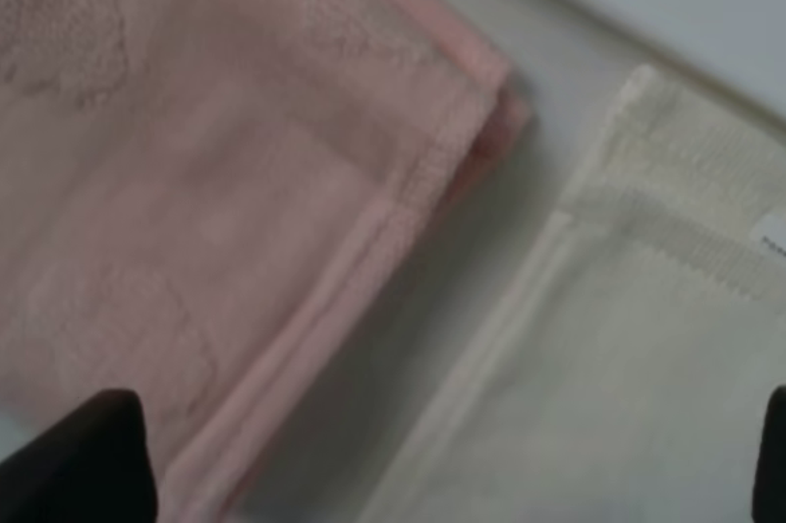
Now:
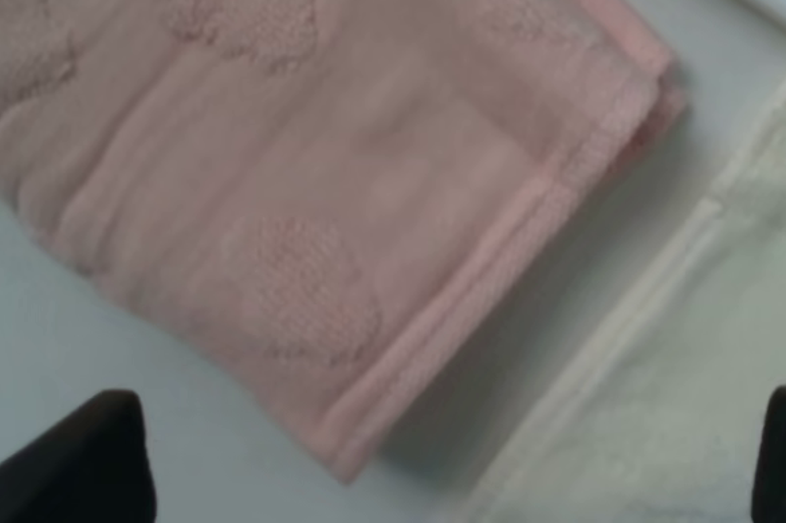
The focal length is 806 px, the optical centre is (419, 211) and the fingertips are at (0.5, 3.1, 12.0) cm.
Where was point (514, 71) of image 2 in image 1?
[342, 89]
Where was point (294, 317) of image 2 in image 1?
[115, 373]
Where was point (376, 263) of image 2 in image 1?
[207, 305]
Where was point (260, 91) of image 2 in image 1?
[67, 128]
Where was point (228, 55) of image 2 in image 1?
[29, 91]
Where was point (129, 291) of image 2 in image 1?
out of view
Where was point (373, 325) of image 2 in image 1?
[207, 374]
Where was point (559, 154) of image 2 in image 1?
[398, 174]
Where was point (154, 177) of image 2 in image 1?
out of view
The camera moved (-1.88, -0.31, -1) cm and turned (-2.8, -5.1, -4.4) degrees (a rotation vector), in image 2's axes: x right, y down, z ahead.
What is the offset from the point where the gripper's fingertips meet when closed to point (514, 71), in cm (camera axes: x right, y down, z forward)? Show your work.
Match in image 1: (342, 89)
Lens distortion: small
Corrected for the turn = (342, 89) rotated by (2.8, 5.1, 4.4) degrees = (425, 46)
Disparity in x = 425 - 514 = -89 px
Pixels from centre = 425 - 419 = 6 px
Depth = (focal length * move right - pixels from centre * move ahead) / disparity = (806 * (-1.88) - 6 * (-1)) / (-89) = (-1515.28 - (-6)) / (-89) = -1509.28 / (-89) = 17.0 cm
Right of the camera = (x - centre x) * depth / focal length = (514 - 419) * 17.0 / 806 = 2.0 cm
Down from the camera = (y - centre y) * depth / focal length = (71 - 211) * 17.0 / 806 = -3.0 cm
Offset = (right, down, depth) - fingertips = (2.0, -3.0, 17.0) - (0.5, 3.1, 12.0) = (1.5, -6.1, 5.0) cm
Between the fingers? no
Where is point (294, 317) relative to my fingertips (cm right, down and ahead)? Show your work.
Match in image 1: (115, 373)
Lens distortion: small
Corrected for the turn = (115, 373) rotated by (2.8, 5.1, 4.4) degrees = (187, 308)
Disparity in x = 187 - 294 = -107 px
Pixels from centre = 187 - 419 = -232 px
Depth = (focal length * move right - pixels from centre * move ahead) / disparity = (806 * (-1.88) - (-232) * (-1)) / (-107) = (-1515.28 - 232) / (-107) = -1747.28 / (-107) = 16.3 cm
Right of the camera = (x - centre x) * depth / focal length = (294 - 419) * 16.3 / 806 = -2.5 cm
Down from the camera = (y - centre y) * depth / focal length = (317 - 211) * 16.3 / 806 = 2.1 cm
Offset = (right, down, depth) - fingertips = (-2.5, 2.1, 16.3) - (0.5, 3.1, 12.0) = (-3.0, -1.0, 4.3) cm
Between the fingers? no
